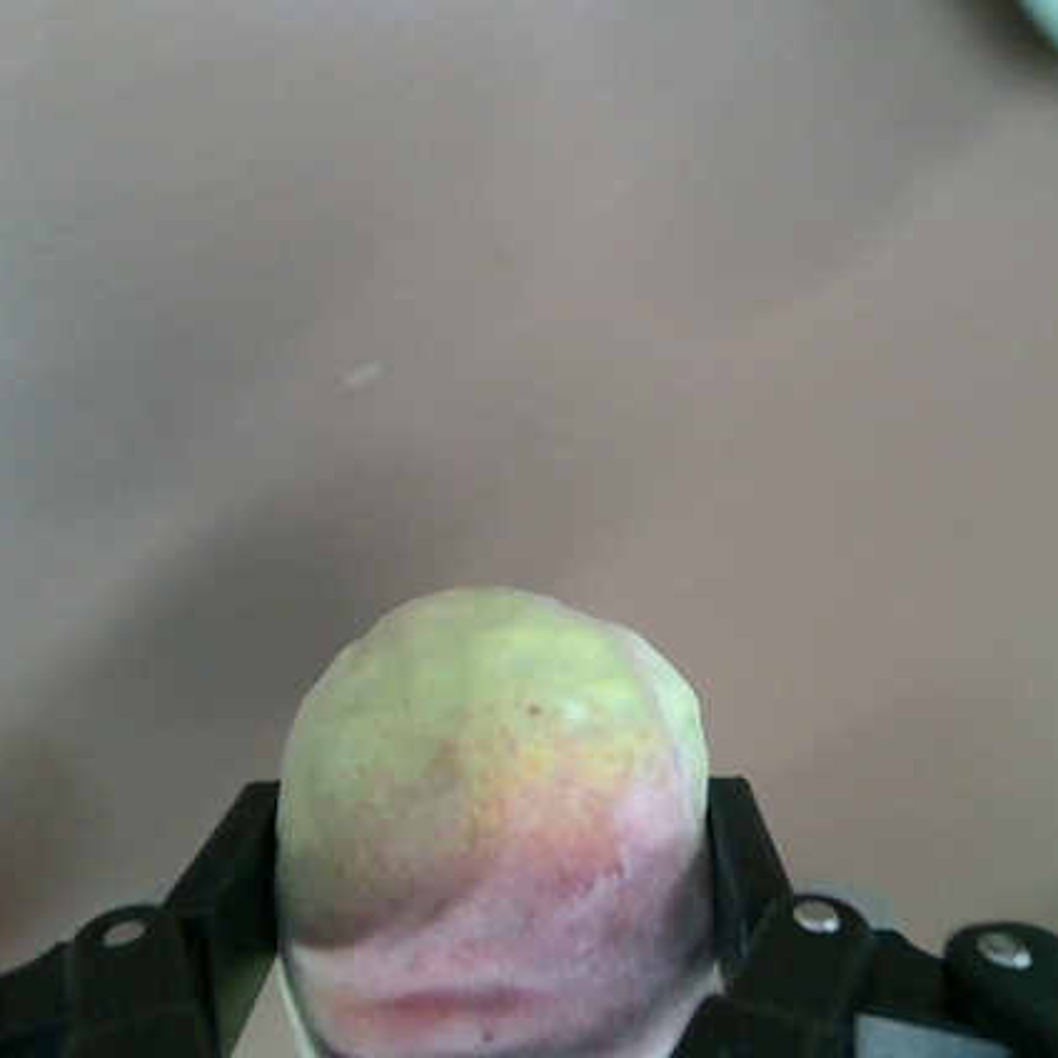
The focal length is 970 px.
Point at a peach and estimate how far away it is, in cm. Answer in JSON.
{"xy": [495, 859], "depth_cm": 12.5}
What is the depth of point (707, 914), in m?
0.14
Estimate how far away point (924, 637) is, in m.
0.41
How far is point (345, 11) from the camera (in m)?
0.26
